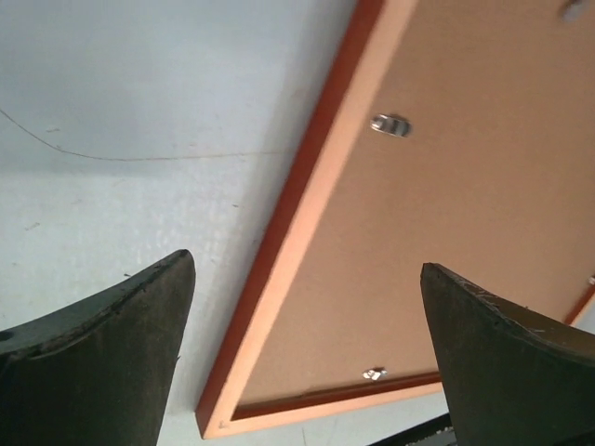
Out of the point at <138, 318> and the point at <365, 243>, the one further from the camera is the point at <365, 243>.
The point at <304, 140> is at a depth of 186 mm.
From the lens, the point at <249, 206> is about 193 mm away.
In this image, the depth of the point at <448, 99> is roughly 203 mm.
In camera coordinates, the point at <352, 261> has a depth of 231 mm.
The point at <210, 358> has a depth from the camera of 234 mm.
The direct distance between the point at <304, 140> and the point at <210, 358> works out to 138 mm.
